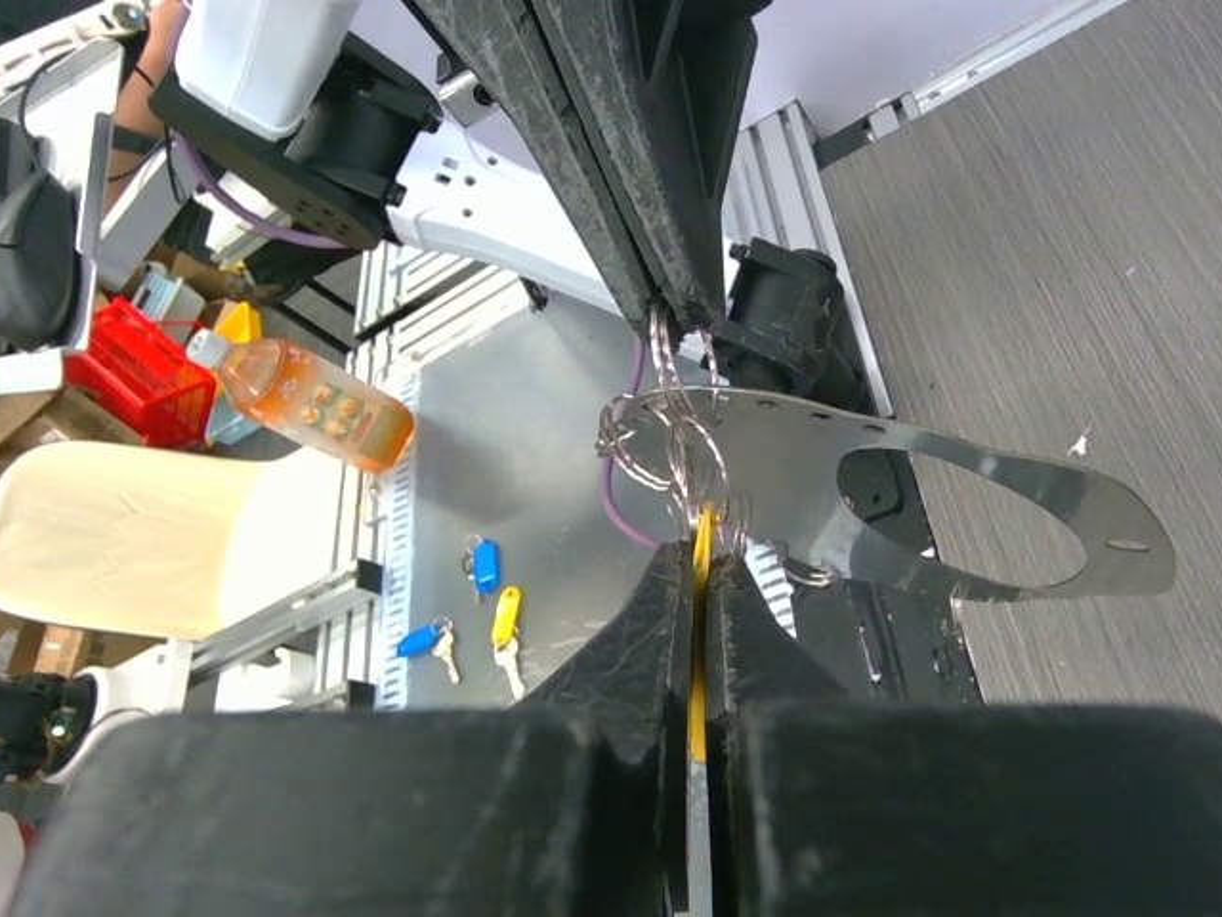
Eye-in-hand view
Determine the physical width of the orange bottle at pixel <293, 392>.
I'd put it at 0.077 m.
